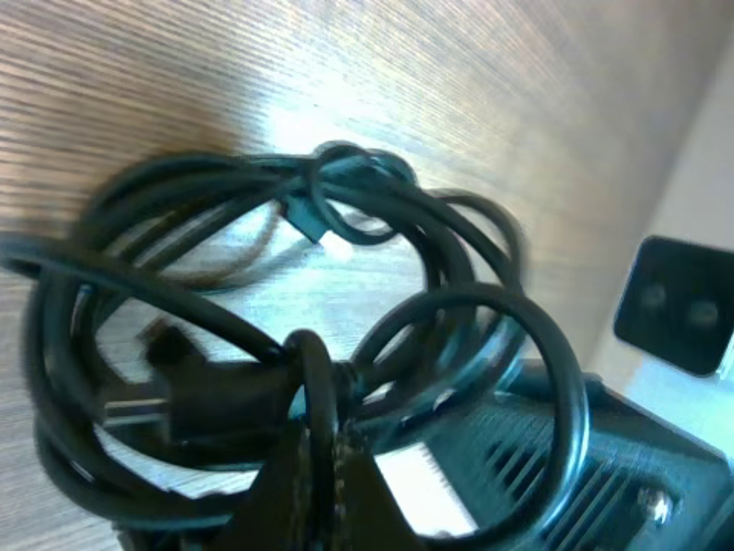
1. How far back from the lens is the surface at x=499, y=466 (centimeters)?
12.9 cm
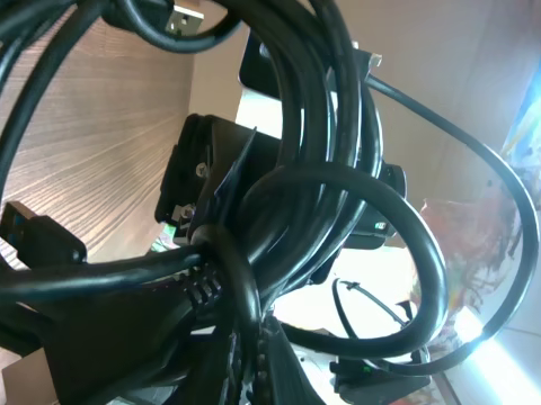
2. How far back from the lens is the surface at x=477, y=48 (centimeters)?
85.9 cm
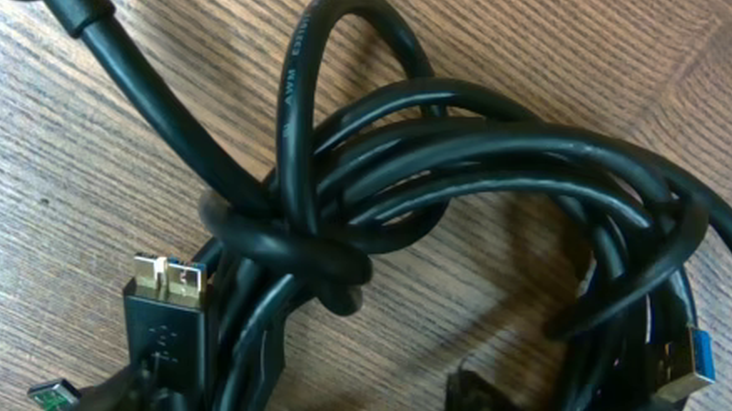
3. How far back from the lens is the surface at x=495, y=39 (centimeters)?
13.2 cm
